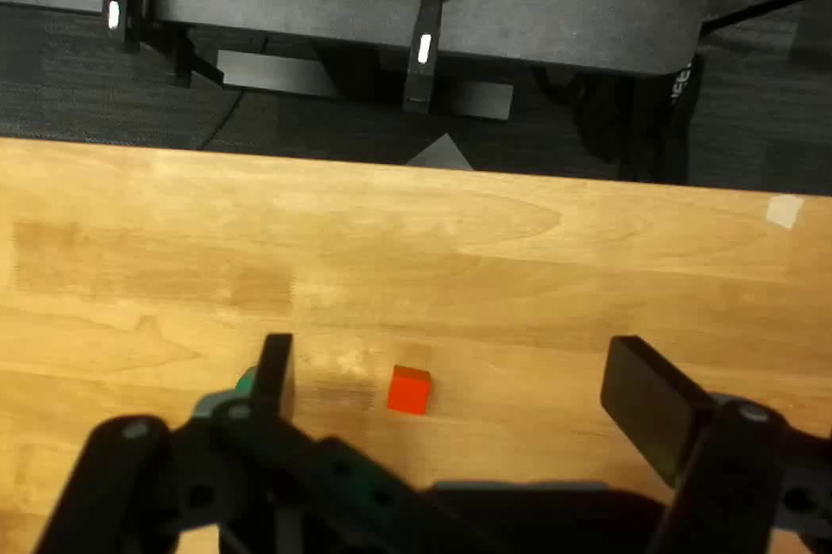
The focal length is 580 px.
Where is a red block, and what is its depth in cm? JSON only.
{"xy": [410, 390], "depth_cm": 50.2}
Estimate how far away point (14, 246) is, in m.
0.556
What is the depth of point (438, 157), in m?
1.270
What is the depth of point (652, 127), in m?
1.191
